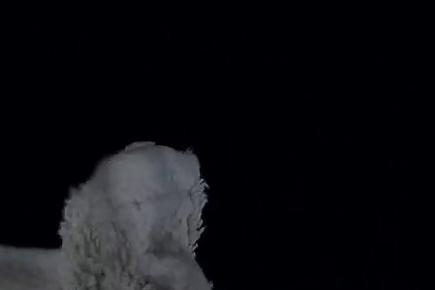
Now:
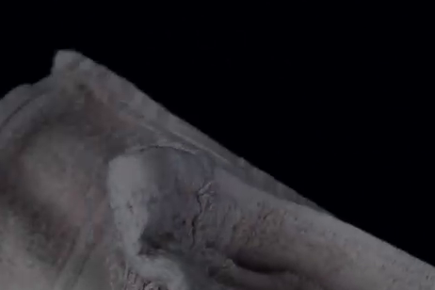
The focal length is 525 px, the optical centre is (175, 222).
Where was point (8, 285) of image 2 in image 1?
out of view
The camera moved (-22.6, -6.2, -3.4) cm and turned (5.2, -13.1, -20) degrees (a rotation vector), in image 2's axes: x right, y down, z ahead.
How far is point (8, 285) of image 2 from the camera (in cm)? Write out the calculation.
Same point in image 1: out of view, so can't triangulate
Estimated depth ≈ 18.4 cm
